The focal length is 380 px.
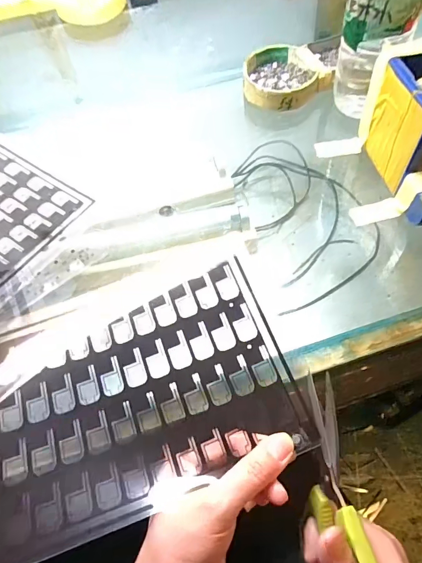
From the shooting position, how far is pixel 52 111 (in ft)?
2.420

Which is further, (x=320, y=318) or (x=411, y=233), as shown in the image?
(x=411, y=233)

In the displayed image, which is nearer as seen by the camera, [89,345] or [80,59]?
[89,345]

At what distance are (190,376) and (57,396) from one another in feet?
0.297

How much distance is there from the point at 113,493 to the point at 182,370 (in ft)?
0.282

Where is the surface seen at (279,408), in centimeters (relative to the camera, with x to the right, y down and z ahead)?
(4.5, 8.4, 23.6)

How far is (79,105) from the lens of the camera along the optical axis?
747mm

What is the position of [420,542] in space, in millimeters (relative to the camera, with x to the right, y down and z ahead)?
(500, 624, 789)

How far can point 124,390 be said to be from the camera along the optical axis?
25.7 centimetres

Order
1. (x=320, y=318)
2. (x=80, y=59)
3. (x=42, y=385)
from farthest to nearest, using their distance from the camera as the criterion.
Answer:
(x=80, y=59), (x=320, y=318), (x=42, y=385)

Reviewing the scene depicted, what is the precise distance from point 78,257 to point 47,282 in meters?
0.033

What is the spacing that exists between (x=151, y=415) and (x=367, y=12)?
369 millimetres

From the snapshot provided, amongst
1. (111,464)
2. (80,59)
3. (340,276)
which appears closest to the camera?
(111,464)

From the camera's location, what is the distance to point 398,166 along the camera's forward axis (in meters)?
0.325

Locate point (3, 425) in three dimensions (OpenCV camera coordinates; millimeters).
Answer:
(-134, 95, 247)

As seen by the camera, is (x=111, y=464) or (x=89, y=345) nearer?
(x=111, y=464)

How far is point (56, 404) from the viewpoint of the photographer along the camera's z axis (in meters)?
0.254

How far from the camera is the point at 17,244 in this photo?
1.174ft

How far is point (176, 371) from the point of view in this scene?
10.22 inches

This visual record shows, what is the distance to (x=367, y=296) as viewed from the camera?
477 mm

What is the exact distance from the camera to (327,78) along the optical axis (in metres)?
0.433

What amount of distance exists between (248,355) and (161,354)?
0.062 metres

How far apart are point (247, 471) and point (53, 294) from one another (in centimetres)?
21.4
